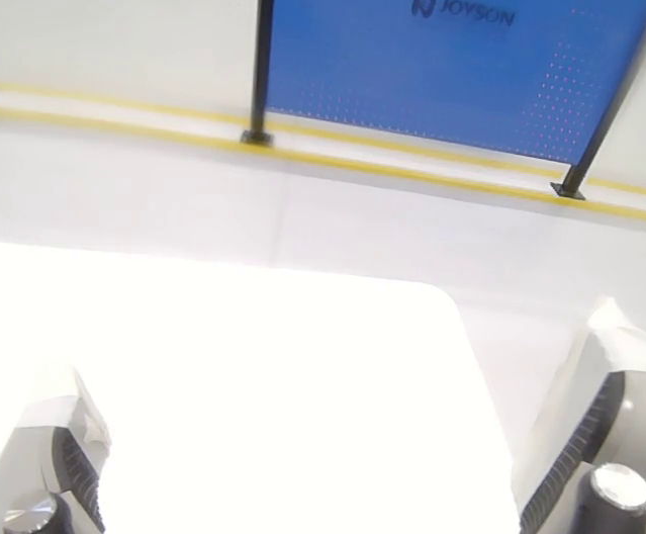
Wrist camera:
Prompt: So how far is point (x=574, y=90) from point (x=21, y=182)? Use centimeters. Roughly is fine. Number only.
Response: 212

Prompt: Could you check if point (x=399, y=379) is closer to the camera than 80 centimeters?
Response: Yes.

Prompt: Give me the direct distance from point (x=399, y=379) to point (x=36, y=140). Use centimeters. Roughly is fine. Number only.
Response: 202

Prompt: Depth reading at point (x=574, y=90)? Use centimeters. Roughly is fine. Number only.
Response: 203

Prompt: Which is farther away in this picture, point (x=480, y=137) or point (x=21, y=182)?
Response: point (x=480, y=137)

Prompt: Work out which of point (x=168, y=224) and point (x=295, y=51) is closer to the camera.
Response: point (x=168, y=224)

